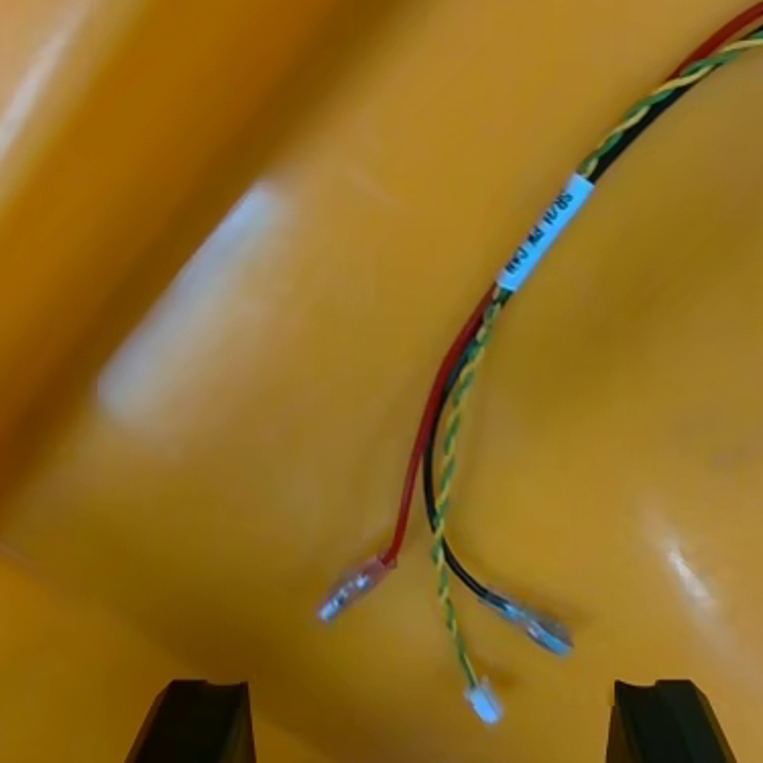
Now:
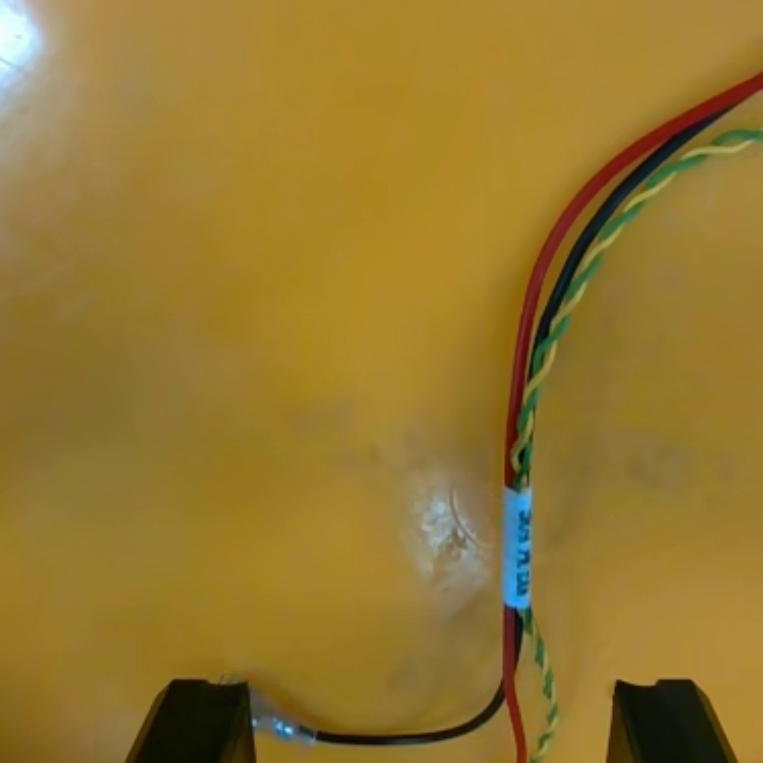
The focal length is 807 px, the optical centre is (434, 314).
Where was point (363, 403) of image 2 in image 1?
[735, 419]
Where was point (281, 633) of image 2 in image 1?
[683, 637]
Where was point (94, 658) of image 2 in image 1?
[524, 678]
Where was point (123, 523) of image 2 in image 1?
[541, 555]
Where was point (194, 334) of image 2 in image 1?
[589, 385]
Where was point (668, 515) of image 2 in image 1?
out of view
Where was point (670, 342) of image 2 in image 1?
out of view
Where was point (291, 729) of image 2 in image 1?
hidden
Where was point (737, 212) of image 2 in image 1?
out of view
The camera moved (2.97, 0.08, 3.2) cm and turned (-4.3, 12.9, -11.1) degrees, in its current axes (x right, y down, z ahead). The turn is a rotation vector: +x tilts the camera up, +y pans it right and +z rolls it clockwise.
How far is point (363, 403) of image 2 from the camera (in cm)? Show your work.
Match in image 1: (735, 419)
Lens distortion: small
Corrected for the turn = (735, 419) rotated by (4.3, -12.9, 11.1) degrees = (522, 390)
Disparity in x = 522 - 363 = 159 px
Pixels from centre = 522 - 434 = 88 px
Depth = (focal length · move right - pixels from centre · move ahead) / disparity = (807 · 2.97 - 88 · 3.2) / 159 = (2396.79 - 281.6) / 159 = 2115.19 / 159 = 13.3 cm
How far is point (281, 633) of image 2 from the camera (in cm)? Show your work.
Match in image 1: (683, 637)
Lens distortion: small
Corrected for the turn = (683, 637) rotated by (4.3, -12.9, 11.1) degrees = (435, 581)
Disparity in x = 435 - 281 = 154 px
Pixels from centre = 435 - 434 = 1 px
Depth = (focal length · move right - pixels from centre · move ahead) / disparity = (807 · 2.97 - 1 · 3.2) / 154 = (2396.79 - 3.2) / 154 = 2393.59 / 154 = 15.5 cm
